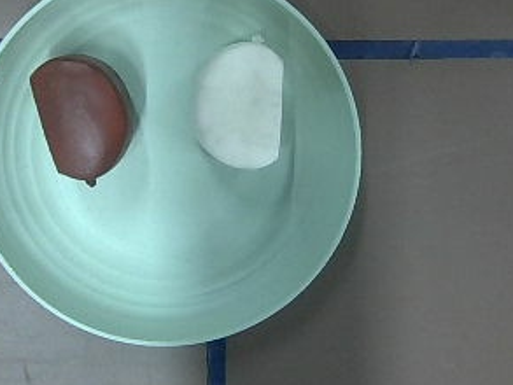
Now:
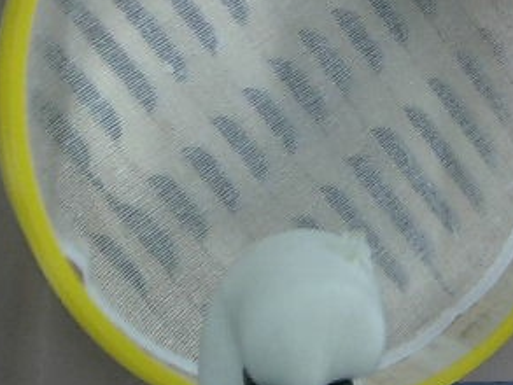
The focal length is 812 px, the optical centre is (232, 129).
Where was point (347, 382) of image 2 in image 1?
on the gripper
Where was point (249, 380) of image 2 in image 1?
on the gripper
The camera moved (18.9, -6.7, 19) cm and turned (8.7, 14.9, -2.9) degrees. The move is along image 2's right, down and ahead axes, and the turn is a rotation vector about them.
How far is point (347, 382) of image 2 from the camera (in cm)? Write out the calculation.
In image 1: it moves with the camera, so can't triangulate
Depth: about 15.0 cm
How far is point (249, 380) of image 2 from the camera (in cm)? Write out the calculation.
In image 1: it moves with the camera, so can't triangulate
Depth: about 15.2 cm
